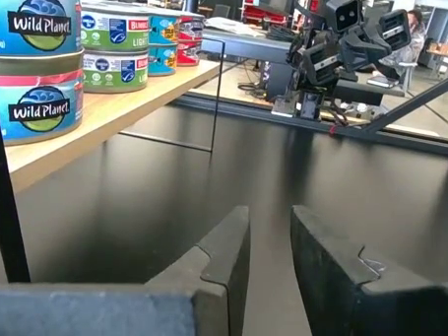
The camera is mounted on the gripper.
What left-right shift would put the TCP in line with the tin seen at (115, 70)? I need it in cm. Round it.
left by 11

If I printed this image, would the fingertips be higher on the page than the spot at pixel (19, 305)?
yes

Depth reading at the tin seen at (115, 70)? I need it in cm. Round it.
26

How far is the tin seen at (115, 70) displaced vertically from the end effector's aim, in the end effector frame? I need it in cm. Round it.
up by 4

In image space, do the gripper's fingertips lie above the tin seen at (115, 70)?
no

